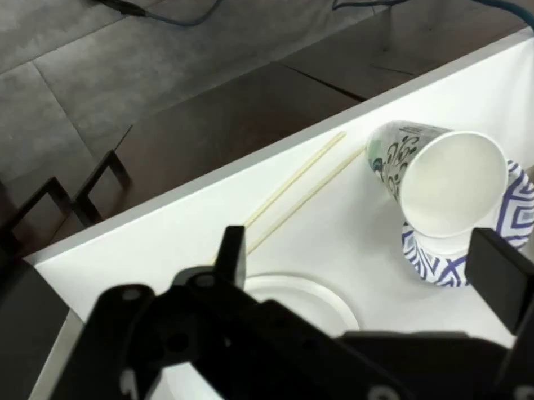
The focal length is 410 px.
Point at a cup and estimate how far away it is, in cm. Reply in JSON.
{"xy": [439, 165], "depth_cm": 35.5}
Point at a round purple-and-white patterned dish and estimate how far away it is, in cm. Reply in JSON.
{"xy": [439, 268], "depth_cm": 45.5}
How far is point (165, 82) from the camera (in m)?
1.184
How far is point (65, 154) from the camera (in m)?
1.223
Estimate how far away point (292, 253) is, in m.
0.447
